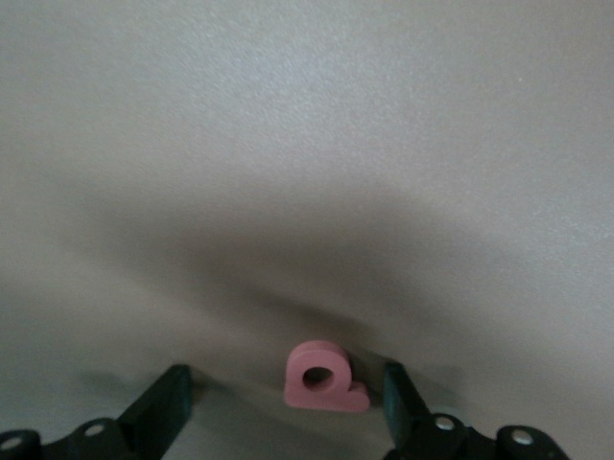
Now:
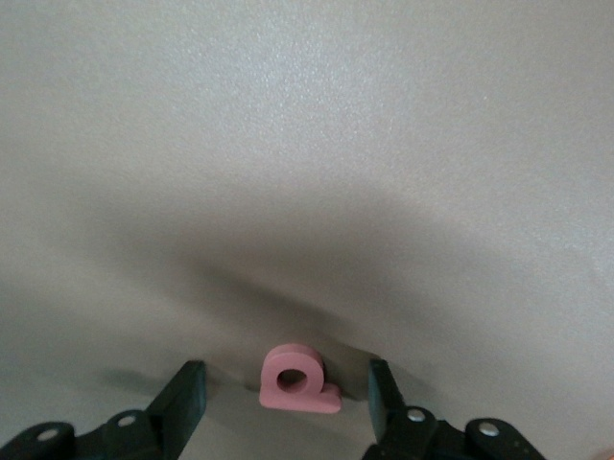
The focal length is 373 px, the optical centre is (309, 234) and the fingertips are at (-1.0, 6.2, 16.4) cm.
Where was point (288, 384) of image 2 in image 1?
[313, 383]
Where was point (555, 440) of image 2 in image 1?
[590, 449]
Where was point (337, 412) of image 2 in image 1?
[364, 411]
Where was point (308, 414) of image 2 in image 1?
[335, 413]
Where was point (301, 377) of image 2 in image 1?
[328, 375]
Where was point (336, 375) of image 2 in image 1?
[363, 373]
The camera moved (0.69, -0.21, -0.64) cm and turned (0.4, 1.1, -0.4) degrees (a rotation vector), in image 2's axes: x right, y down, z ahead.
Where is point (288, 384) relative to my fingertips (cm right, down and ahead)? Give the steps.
Match in image 1: (313, 383)
Lens distortion: small
Without the rotation = (313, 383) rotated by (-0.4, -1.1, 0.4) degrees = (305, 386)
Shift in x = 305 − 288 = 17 px
Pixels from centre = 305 − 309 = -4 px
Depth = (focal length × move right − pixels from centre × move ahead) / shift = (373 × 0.69 − (-4) × (-0.64)) / 17 = (257.37 − 2.56) / 17 = 254.81 / 17 = 15.0 cm
Right of the camera = (x − centre x) × depth / focal length = (288 − 309) × 15.0 / 373 = -0.8 cm
Down from the camera = (y − centre y) × depth / focal length = (384 − 234) × 15.0 / 373 = 6.0 cm
From the fingertips = (right, down, depth) − fingertips = (-0.8, 6.0, 15.0) − (-1.0, 6.2, 16.4) = (0.2, -0.2, -1.4) cm
Is that point where the fingertips would close? yes
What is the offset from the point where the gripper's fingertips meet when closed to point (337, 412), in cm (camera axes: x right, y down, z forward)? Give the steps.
Match in image 1: (364, 411)
Lens distortion: small
Without the rotation = (364, 411) rotated by (-0.4, -1.1, 0.4) degrees = (356, 414)
Shift in x = 356 − 337 = 19 px
Pixels from centre = 356 − 309 = 47 px
Depth = (focal length × move right − pixels from centre × move ahead) / shift = (373 × 0.69 − 47 × (-0.64)) / 19 = (257.37 − (-30.08)) / 19 = 287.45 / 19 = 15.1 cm
Right of the camera = (x − centre x) × depth / focal length = (337 − 309) × 15.1 / 373 = 1.1 cm
Down from the camera = (y − centre y) × depth / focal length = (412 − 234) × 15.1 / 373 = 7.2 cm
From the fingertips = (right, down, depth) − fingertips = (1.1, 7.2, 15.1) − (-1.0, 6.2, 16.4) = (2.1, 1.0, -1.3) cm
Is that point where the fingertips would close? maybe
